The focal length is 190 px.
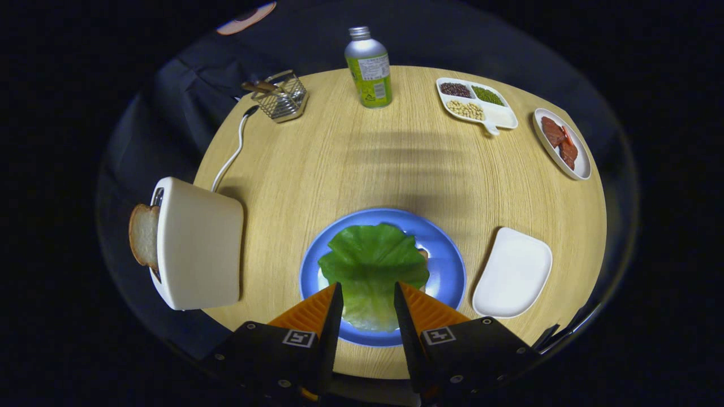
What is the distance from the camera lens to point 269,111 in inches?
11.40

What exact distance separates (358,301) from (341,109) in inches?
14.53

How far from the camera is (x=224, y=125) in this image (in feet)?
1.325

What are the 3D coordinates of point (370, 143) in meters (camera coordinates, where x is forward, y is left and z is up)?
(0.281, -0.004, 0.124)

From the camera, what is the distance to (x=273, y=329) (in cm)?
6.5

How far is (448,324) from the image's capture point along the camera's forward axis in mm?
76

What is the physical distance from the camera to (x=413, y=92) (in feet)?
0.966

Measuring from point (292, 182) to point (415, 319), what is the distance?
0.928ft

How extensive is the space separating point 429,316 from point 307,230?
8.62 inches

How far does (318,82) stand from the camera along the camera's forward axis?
351mm

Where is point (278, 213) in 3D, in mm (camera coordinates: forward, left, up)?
(279, 145, -5)

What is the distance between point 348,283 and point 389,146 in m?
0.233

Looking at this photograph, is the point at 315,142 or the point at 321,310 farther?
the point at 315,142

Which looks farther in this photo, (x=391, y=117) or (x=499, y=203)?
(x=391, y=117)

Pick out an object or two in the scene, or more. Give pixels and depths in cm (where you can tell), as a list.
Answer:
- blue plate (447, 265): 20.3 cm
- wire basket (281, 96)
- green lettuce leaf (370, 260): 20.9 cm
- green bottle (369, 68)
- bare white tray (513, 271): 19.8 cm
- white toaster (198, 243)

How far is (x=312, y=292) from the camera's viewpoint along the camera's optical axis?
0.719 ft

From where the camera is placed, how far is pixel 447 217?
0.775 ft

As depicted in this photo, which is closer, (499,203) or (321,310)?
(321,310)
